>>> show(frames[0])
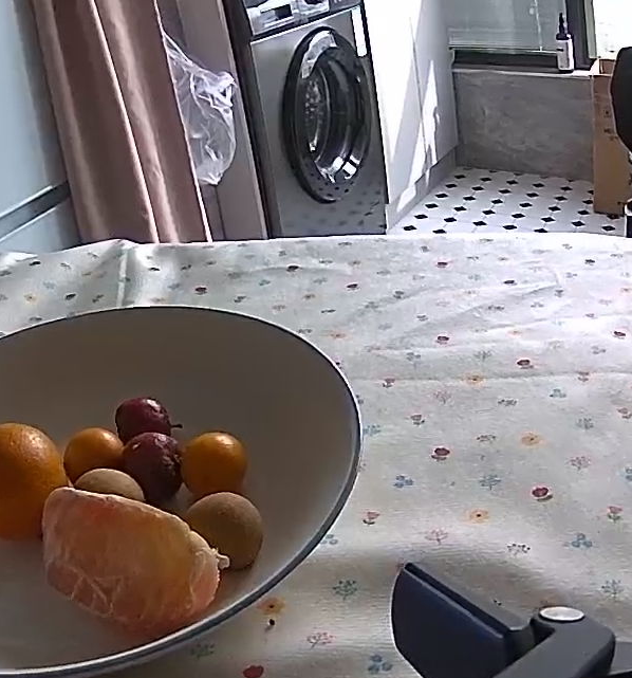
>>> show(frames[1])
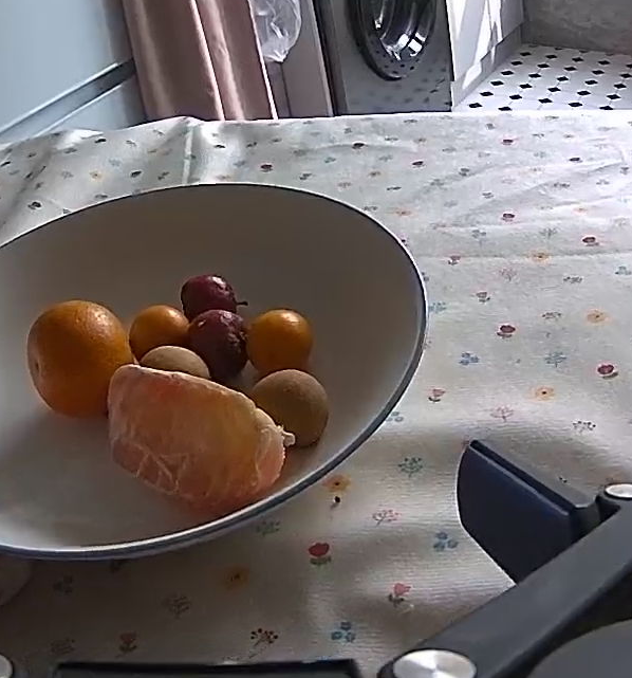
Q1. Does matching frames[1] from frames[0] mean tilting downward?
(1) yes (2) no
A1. (1)

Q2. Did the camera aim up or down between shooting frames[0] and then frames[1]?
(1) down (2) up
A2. (1)

